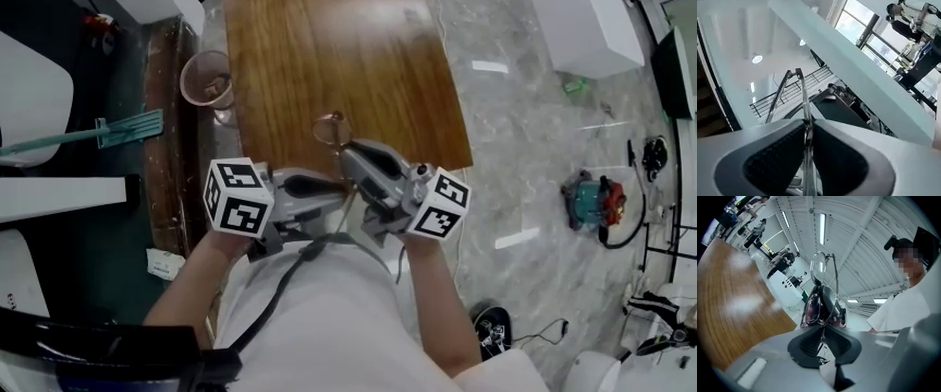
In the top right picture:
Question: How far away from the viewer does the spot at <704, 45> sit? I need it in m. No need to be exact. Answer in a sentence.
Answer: Seen from the camera, the spot at <704, 45> lies at a depth of 1.63m.

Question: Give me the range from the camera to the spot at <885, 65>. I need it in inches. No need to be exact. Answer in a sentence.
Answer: The spot at <885, 65> lies at roughly 254in from the camera.

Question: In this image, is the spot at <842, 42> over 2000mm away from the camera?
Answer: No.

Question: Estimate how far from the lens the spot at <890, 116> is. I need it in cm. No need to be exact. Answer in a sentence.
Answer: The range from the camera to the spot at <890, 116> is 110cm.

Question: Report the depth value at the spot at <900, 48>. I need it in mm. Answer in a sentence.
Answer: Looking through the camera, the spot at <900, 48> is about 5543mm away.

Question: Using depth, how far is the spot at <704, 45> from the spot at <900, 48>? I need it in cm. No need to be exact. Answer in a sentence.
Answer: The direct distance between the spot at <704, 45> and the spot at <900, 48> works out to 674cm.

